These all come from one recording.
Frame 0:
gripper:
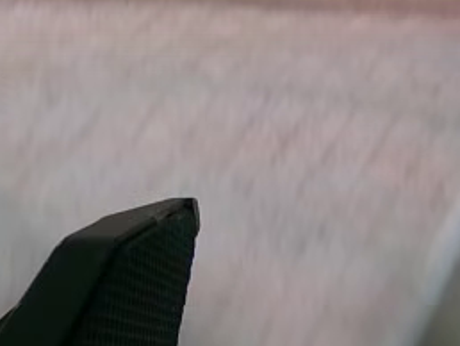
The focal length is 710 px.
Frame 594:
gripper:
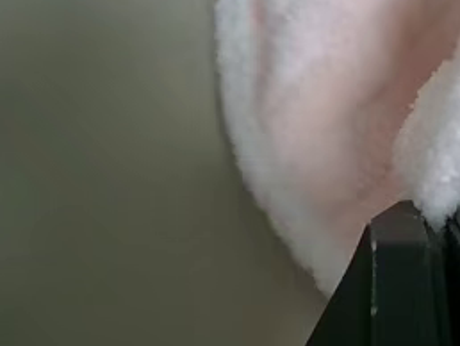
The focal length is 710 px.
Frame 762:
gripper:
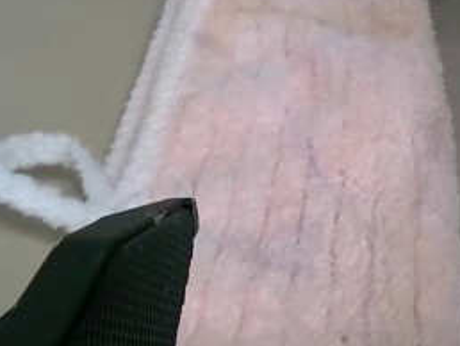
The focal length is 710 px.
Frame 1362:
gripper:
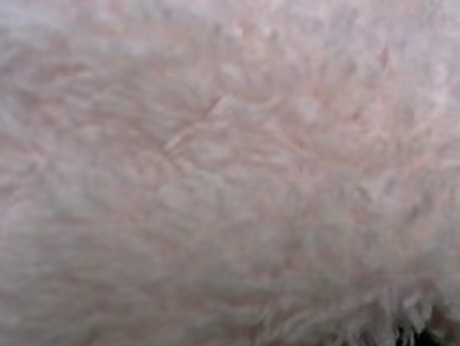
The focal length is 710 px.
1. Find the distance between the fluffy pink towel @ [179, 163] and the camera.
approximately 6.1 cm
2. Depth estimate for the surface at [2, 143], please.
approximately 6.5 cm
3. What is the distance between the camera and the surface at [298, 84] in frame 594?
approximately 15.7 cm
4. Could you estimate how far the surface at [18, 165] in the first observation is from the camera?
approximately 19.6 cm
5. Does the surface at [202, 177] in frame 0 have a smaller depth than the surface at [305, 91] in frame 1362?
no
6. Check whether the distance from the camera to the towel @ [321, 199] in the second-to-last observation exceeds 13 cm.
yes
